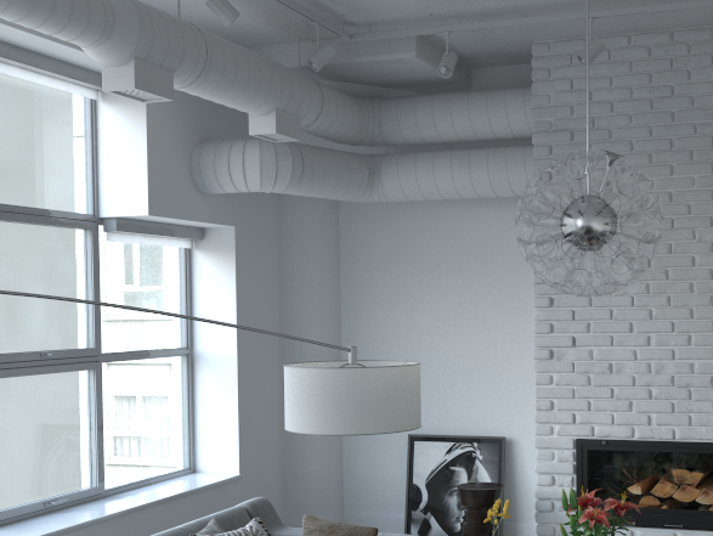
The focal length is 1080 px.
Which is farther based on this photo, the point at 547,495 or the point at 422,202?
the point at 422,202

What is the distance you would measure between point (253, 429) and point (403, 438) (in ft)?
3.46

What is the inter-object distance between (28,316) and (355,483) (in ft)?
63.3

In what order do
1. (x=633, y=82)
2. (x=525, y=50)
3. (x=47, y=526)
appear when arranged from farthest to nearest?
(x=525, y=50) > (x=633, y=82) > (x=47, y=526)

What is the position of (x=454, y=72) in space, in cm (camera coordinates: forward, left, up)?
(695, -63, 124)

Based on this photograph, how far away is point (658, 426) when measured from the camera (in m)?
6.12

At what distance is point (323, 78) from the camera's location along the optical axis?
6927 millimetres

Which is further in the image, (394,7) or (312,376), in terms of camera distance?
(394,7)

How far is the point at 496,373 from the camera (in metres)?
7.12

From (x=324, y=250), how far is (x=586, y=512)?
3897 millimetres

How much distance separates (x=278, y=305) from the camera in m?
7.41

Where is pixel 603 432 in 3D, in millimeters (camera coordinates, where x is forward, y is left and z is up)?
(6232, -1457, -968)

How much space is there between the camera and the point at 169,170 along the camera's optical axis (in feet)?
20.5

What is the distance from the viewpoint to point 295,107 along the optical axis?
6.12m

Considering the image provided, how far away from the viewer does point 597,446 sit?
625 cm

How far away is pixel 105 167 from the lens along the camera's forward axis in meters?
6.17

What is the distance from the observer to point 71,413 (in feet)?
81.9

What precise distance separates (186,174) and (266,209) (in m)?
0.98

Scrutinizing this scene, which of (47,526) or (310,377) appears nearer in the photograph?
(310,377)

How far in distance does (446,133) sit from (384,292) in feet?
4.08

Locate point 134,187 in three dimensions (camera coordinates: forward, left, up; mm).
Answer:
(6096, 1212, 434)

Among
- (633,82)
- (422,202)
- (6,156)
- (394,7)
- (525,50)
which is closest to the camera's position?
(394,7)

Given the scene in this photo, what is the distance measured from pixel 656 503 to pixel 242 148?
3.17 meters
